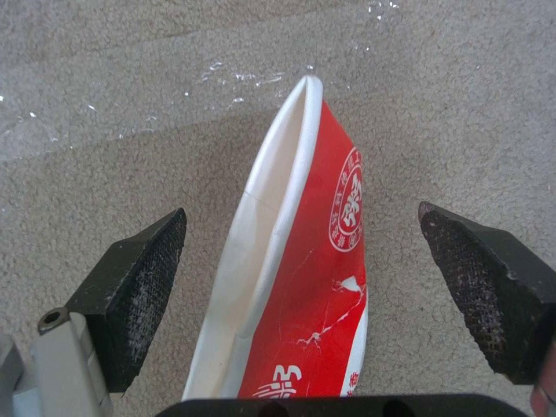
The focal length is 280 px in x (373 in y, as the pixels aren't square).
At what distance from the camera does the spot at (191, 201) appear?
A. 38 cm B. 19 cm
B. 19 cm
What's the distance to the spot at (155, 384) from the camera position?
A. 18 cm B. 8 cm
A. 18 cm
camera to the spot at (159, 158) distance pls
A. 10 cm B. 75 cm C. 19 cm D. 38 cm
C. 19 cm
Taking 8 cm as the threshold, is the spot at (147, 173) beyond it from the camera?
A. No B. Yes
B. Yes
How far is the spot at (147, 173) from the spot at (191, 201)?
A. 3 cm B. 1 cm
A. 3 cm
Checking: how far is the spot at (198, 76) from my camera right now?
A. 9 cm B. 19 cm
B. 19 cm
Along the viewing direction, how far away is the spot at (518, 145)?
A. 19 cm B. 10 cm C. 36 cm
A. 19 cm
